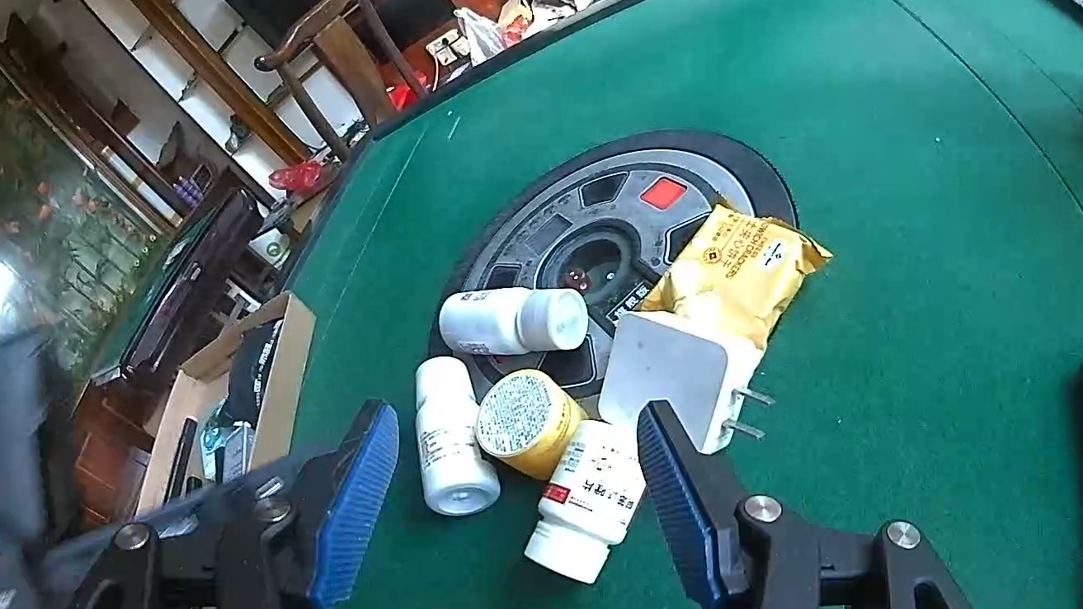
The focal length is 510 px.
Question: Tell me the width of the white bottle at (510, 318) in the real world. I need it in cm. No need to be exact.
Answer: Best guess: 3 centimeters.

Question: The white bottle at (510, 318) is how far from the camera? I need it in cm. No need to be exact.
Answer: The camera is 25 centimeters from the white bottle at (510, 318).

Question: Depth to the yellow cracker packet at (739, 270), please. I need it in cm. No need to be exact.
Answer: About 19 centimeters.

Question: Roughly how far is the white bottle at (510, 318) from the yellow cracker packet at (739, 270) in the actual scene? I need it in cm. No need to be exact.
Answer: I get 11 centimeters.

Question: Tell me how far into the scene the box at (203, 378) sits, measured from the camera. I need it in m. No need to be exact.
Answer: Approximately 0.49 meters.

